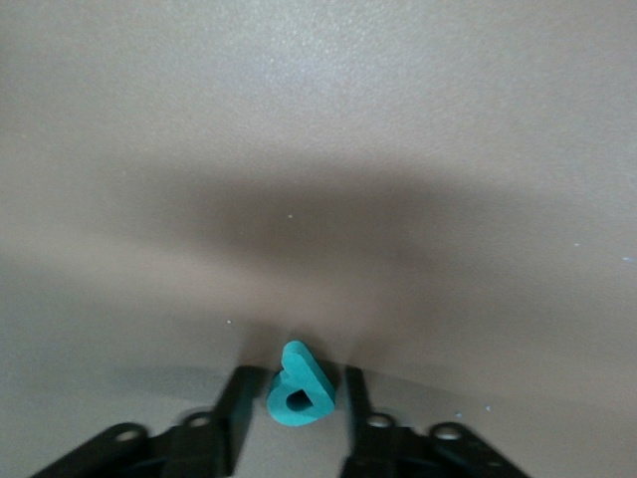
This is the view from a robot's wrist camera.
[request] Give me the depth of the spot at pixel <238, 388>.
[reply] approximately 14.1 cm
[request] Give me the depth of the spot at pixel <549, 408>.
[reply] approximately 15.5 cm
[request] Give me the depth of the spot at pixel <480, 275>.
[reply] approximately 13.9 cm
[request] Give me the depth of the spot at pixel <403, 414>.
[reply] approximately 15.7 cm
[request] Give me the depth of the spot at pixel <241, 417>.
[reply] approximately 14.1 cm
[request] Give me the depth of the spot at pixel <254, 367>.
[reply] approximately 15.2 cm
